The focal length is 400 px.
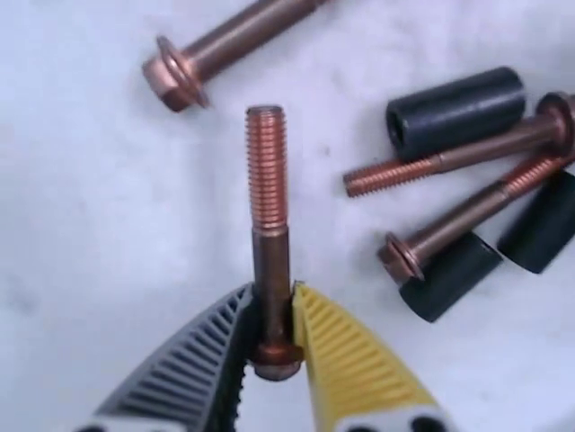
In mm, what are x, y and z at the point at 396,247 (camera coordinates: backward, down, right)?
(-133, 10, 35)

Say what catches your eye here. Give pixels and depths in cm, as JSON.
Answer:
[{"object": "copper bolt", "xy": [268, 197], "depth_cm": 9.6}]

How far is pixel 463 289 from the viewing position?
0.458 ft

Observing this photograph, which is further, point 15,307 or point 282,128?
point 15,307

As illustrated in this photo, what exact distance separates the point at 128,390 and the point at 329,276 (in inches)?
3.35

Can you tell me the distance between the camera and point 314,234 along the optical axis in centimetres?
14.1

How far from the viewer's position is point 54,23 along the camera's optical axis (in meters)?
0.102

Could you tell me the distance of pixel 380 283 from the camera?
15.4 cm

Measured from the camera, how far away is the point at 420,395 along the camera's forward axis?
7.9 cm

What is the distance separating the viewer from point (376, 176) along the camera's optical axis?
123 mm

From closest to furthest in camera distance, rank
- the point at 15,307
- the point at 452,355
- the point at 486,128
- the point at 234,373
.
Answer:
the point at 234,373 < the point at 486,128 < the point at 15,307 < the point at 452,355

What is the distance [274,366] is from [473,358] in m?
0.111

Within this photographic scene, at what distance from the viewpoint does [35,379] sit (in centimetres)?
15.8

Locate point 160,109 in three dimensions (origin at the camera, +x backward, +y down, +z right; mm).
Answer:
(-115, -30, -36)

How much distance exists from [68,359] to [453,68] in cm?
16.8

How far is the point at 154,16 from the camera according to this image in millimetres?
104

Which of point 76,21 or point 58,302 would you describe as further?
point 58,302

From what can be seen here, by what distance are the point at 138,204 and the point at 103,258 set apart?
24 millimetres
